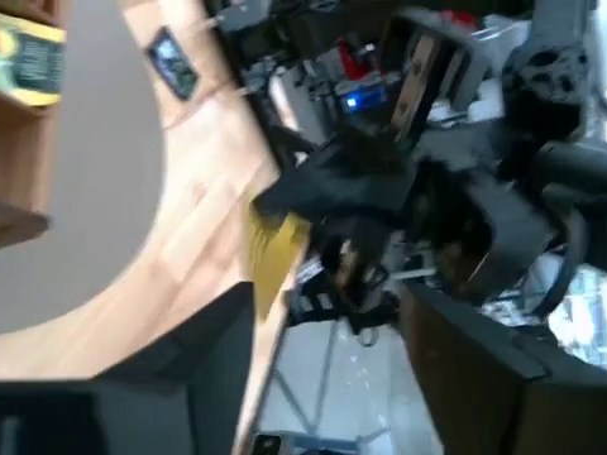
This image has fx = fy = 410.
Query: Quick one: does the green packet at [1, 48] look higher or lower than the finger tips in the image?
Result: higher
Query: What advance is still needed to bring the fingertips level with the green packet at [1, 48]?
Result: 18.7 centimeters
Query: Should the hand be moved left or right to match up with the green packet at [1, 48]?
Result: left
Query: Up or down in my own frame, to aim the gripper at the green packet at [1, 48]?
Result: up
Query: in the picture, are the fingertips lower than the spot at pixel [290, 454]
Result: no
